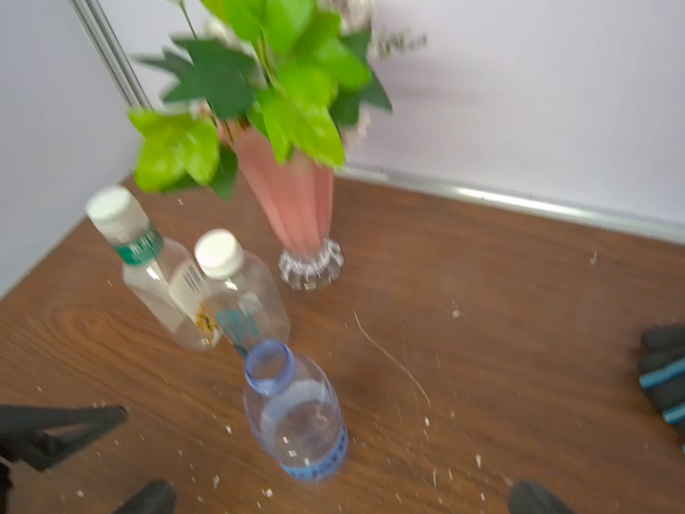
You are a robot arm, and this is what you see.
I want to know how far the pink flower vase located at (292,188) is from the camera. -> The camera is 362 millimeters from the pink flower vase located at (292,188).
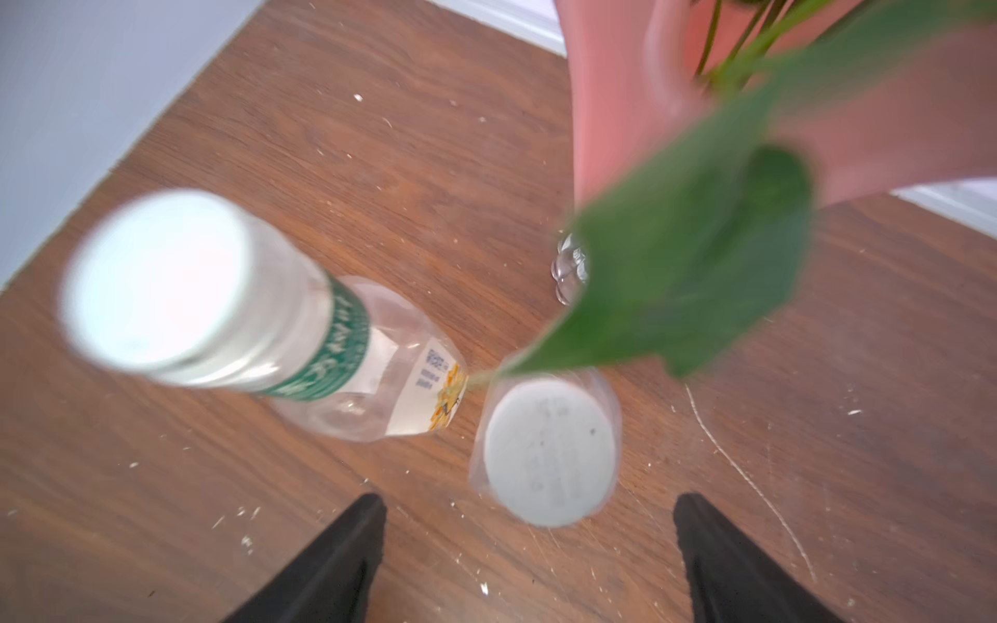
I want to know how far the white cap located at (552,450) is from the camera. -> The camera is 110 millimeters from the white cap located at (552,450).
